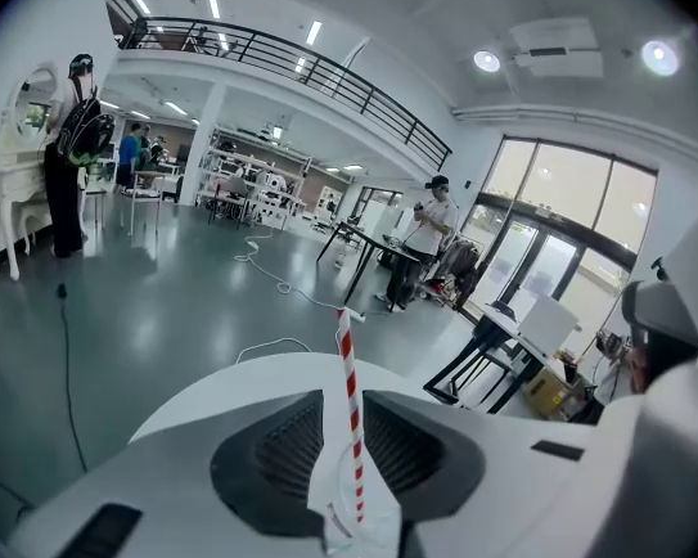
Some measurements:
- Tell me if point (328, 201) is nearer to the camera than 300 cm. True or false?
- False
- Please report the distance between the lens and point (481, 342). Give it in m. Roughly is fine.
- Its depth is about 1.10 m.
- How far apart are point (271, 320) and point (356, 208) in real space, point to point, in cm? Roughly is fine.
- Estimated: 569 cm.
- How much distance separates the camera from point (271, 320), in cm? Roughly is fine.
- It's 130 cm away.
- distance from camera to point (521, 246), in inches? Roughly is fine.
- Somewhere near 118 in.
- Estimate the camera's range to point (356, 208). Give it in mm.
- Roughly 6284 mm.
